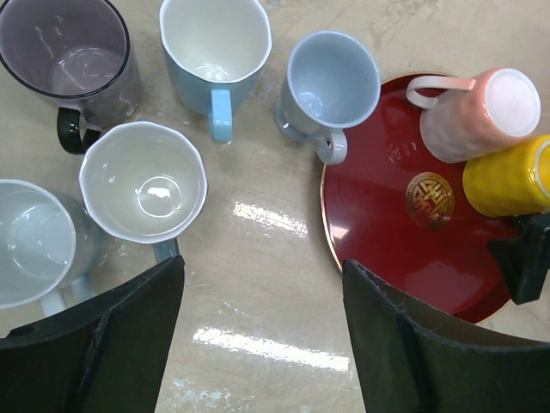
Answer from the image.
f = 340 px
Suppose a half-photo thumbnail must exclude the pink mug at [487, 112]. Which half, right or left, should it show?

left

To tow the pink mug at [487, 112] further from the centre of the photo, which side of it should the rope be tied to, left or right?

right

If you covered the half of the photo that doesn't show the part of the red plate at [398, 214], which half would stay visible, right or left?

right

